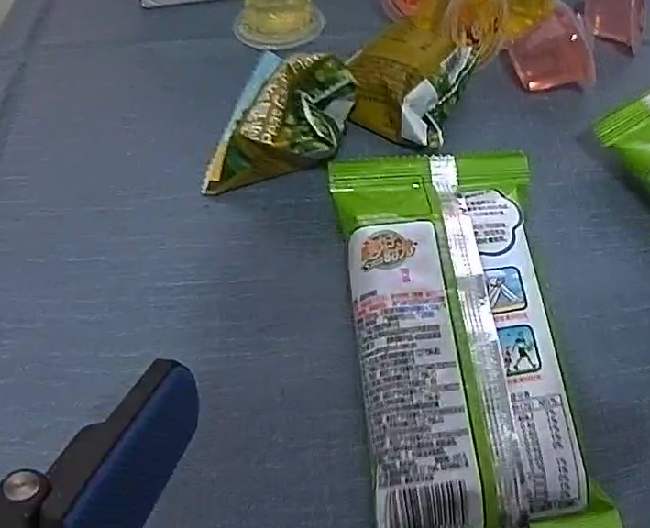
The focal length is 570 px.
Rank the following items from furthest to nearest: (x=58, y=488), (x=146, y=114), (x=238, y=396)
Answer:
(x=146, y=114) → (x=238, y=396) → (x=58, y=488)

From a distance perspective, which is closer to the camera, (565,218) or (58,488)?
(58,488)

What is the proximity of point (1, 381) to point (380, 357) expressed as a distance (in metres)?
0.14

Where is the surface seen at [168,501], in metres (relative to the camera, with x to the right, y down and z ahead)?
(-0.054, 0.078, 0.170)

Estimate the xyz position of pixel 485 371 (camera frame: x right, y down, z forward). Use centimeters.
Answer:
(4.9, 3.4, 16.9)

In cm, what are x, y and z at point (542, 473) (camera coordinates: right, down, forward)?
(6.2, 6.5, 15.3)

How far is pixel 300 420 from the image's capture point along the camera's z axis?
182 millimetres

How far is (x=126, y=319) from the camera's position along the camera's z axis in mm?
199

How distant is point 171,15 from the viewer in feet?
0.91

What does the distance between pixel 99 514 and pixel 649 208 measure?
234mm

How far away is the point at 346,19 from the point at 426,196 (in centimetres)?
12.5

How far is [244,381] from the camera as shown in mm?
189

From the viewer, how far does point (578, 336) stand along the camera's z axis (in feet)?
0.63

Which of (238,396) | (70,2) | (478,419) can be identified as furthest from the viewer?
(70,2)

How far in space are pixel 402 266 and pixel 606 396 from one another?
88 millimetres

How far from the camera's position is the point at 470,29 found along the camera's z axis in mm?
239

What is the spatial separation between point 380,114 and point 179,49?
0.11m

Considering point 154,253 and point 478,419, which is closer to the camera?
point 478,419

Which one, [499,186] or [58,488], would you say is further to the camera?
[499,186]

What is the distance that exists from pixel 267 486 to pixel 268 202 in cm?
10.7

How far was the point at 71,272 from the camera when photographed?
8.17 inches

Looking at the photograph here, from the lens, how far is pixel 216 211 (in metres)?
0.22

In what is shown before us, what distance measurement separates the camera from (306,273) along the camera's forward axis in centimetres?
20.7
